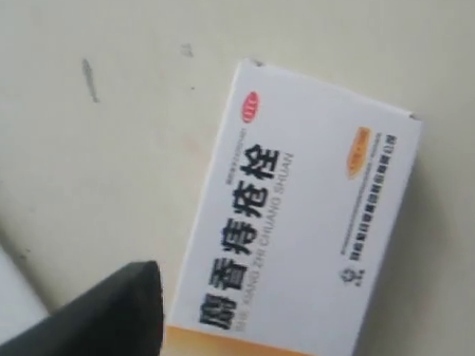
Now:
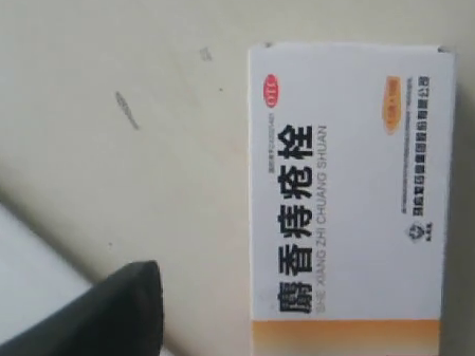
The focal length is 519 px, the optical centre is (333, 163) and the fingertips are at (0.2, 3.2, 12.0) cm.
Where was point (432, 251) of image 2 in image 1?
[358, 296]
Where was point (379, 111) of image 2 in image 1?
[345, 155]
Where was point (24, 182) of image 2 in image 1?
out of view
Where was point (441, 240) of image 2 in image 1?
[369, 288]
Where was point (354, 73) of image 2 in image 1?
[332, 114]
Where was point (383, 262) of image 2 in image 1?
[311, 296]
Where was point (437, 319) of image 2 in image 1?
out of view
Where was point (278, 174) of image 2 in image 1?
[235, 188]
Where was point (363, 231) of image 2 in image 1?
[300, 263]
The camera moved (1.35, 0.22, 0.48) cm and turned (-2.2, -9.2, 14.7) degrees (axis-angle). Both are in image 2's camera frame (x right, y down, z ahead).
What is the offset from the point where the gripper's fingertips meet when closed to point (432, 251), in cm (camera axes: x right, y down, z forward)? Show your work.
In image 1: (358, 296)
Lens distortion: small
Corrected for the turn = (358, 296) rotated by (2.2, 9.2, -14.7) degrees = (473, 257)
Shift in x = 473 - 432 = 41 px
Pixels from centre = 473 - 333 = 140 px
Depth = (focal length * move right - pixels from centre * move ahead) / shift = (519 * 1.35 - 140 * 0.48) / 41 = (700.65 - 67.2) / 41 = 633.45 / 41 = 15.5 cm
Right of the camera = (x - centre x) * depth / focal length = (432 - 333) * 15.5 / 519 = 3.0 cm
Down from the camera = (y - centre y) * depth / focal length = (251 - 163) * 15.5 / 519 = 2.6 cm
Offset = (right, down, depth) - fingertips = (3.0, 2.6, 15.5) - (0.2, 3.2, 12.0) = (2.8, -0.6, 3.5) cm
Between the fingers? no
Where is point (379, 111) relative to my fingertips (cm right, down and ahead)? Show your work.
In image 1: (345, 155)
Lens distortion: small
Corrected for the turn = (345, 155) rotated by (2.2, 9.2, -14.7) degrees = (424, 121)
Shift in x = 424 - 379 = 45 px
Pixels from centre = 424 - 333 = 91 px
Depth = (focal length * move right - pixels from centre * move ahead) / shift = (519 * 1.35 - 91 * 0.48) / 45 = (700.65 - 43.68) / 45 = 656.97 / 45 = 14.6 cm
Right of the camera = (x - centre x) * depth / focal length = (379 - 333) * 14.6 / 519 = 1.3 cm
Down from the camera = (y - centre y) * depth / focal length = (111 - 163) * 14.6 / 519 = -1.5 cm
Offset = (right, down, depth) - fingertips = (1.3, -1.5, 14.6) - (0.2, 3.2, 12.0) = (1.1, -4.7, 2.6) cm
Between the fingers? no
